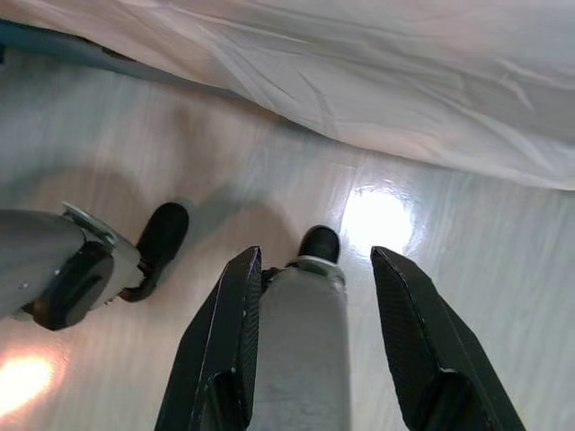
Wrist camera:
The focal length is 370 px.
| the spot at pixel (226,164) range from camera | 627 millimeters. |
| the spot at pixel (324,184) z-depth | 621 millimeters. |
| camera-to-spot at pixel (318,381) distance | 137 millimeters. |
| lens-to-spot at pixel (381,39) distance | 216 millimeters. |
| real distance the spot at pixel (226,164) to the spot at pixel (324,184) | 172 millimeters. |
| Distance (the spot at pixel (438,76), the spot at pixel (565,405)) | 693 millimeters. |
